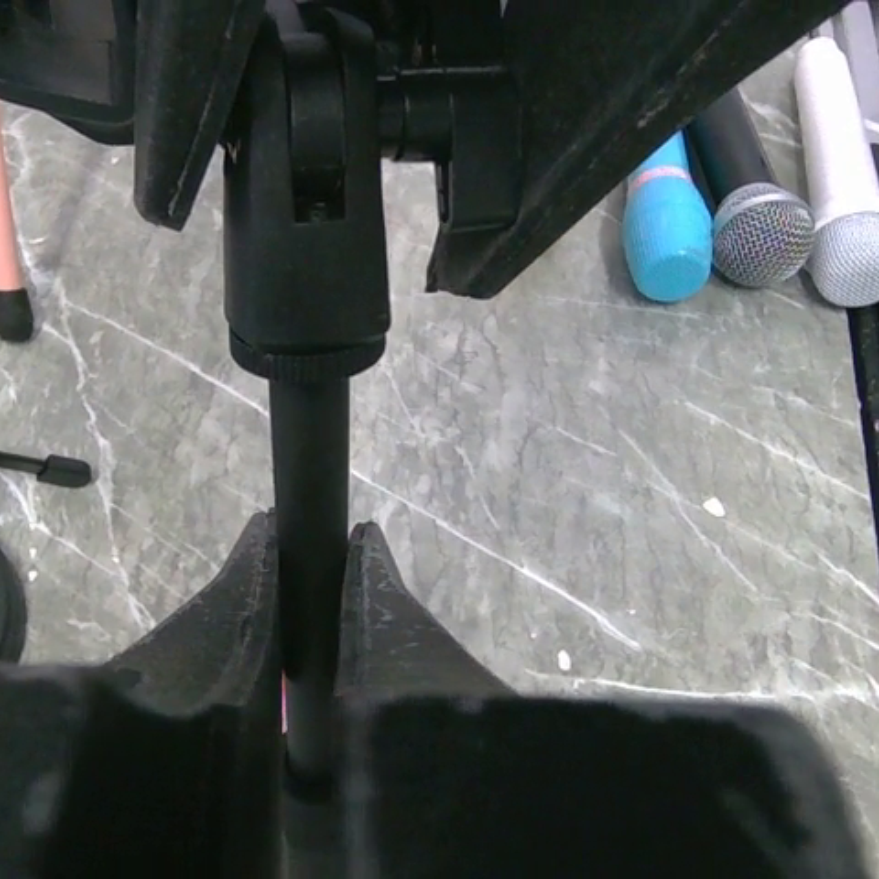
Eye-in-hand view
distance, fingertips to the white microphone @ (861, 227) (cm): 38
